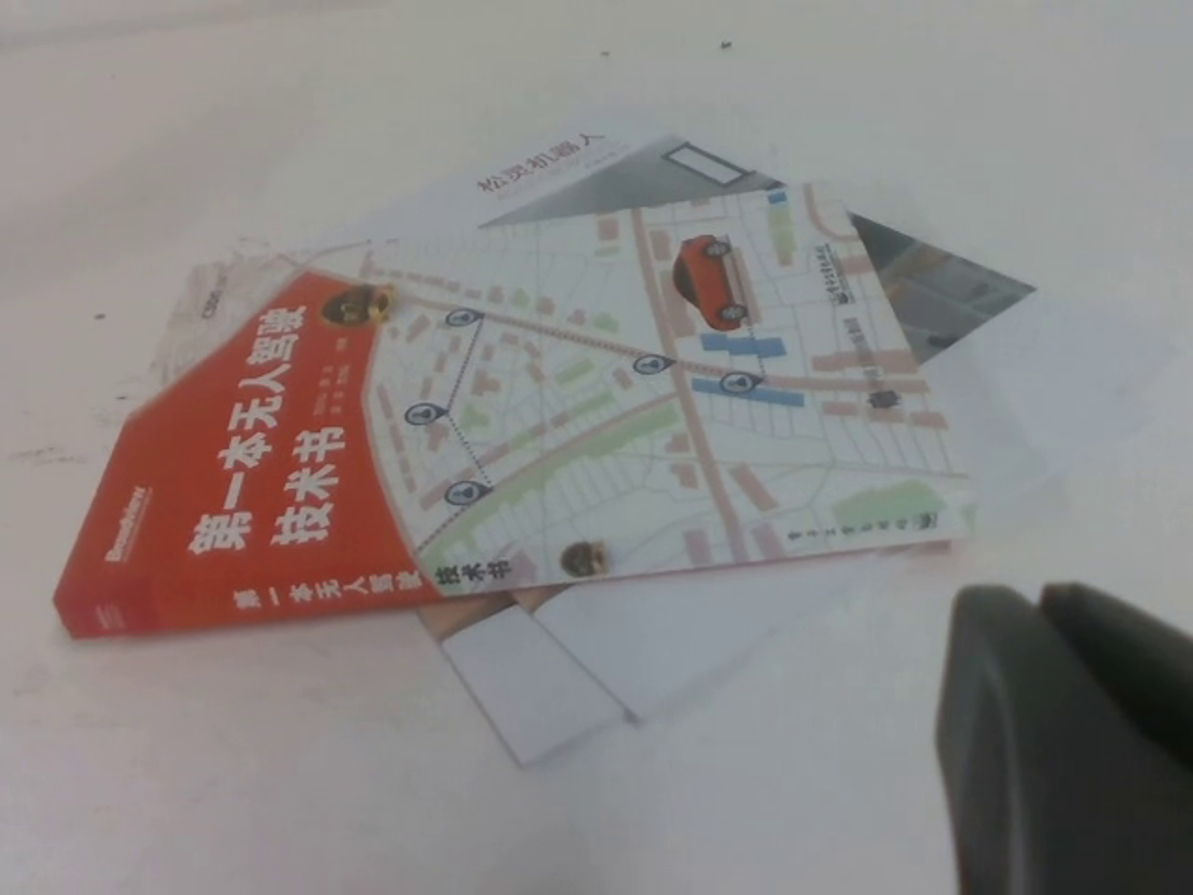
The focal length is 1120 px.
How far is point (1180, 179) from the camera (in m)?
0.435
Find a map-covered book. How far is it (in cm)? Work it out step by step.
Position in the image: (668, 386)
Edges: (112, 455), (913, 358)
Size in the image = sqrt((913 - 112)**2 + (455 - 358)**2) = 807 px
Actual size ~ 24.6 cm
Depth = focal length * actual size / size in the image = 1120 * 24.6 / 807 = 34.1 cm
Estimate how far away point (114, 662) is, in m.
0.313
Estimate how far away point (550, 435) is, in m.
0.334
